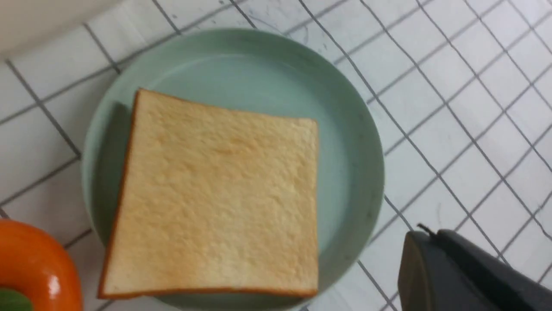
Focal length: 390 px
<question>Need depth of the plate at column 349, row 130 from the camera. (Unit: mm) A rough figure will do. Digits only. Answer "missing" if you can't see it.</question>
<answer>274</answer>
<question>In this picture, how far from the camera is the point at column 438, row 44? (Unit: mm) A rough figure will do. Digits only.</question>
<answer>338</answer>
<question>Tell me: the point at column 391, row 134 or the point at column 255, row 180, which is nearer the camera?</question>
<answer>point at column 255, row 180</answer>
